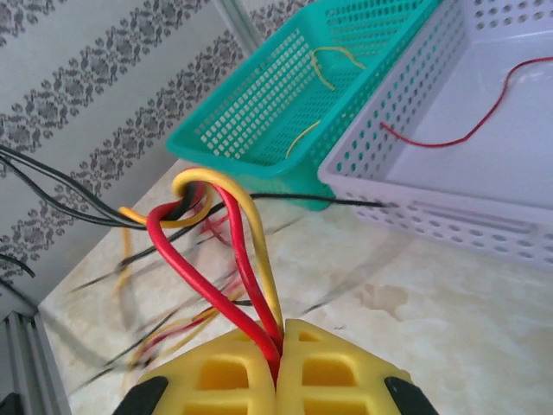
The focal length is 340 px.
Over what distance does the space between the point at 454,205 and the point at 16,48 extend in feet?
2.161

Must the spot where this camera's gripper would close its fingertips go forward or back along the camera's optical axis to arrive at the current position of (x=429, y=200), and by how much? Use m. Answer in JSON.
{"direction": "forward", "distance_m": 0.135}

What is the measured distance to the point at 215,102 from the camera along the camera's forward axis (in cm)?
49.5

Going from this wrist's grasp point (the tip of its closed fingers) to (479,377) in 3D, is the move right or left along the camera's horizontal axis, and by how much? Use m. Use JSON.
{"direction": "right", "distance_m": 0.131}

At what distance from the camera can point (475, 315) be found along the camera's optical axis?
0.243 m

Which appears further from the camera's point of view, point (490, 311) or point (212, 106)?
point (212, 106)

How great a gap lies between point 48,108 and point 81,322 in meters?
0.364

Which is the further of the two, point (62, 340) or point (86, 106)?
point (86, 106)

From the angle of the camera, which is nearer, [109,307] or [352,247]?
[352,247]

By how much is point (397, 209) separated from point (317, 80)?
1.221 ft

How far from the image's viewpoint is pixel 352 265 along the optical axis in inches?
12.62

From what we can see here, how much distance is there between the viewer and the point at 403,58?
13.74 inches

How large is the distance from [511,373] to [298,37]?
0.529 metres

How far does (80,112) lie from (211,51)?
0.994 feet

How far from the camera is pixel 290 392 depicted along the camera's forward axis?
59mm

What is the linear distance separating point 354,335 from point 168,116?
0.604 meters

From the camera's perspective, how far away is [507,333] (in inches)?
8.91

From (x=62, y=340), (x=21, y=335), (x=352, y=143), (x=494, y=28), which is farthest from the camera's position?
(x=21, y=335)

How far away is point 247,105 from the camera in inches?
20.55

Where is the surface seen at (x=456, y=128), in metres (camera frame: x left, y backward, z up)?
(-0.194, -0.363, 0.089)

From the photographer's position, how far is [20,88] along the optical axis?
543 millimetres

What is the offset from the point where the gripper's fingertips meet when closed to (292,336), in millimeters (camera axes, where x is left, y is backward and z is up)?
(-3, 12, 5)

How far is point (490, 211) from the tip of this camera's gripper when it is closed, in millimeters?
169

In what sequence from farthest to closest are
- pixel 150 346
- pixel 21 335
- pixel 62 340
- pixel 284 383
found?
1. pixel 21 335
2. pixel 62 340
3. pixel 150 346
4. pixel 284 383

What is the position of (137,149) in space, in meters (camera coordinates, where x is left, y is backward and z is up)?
(0.282, -0.687, 0.126)

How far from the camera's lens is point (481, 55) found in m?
0.418

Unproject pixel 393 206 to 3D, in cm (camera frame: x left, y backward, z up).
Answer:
(-9.5, -27.5, 0.4)
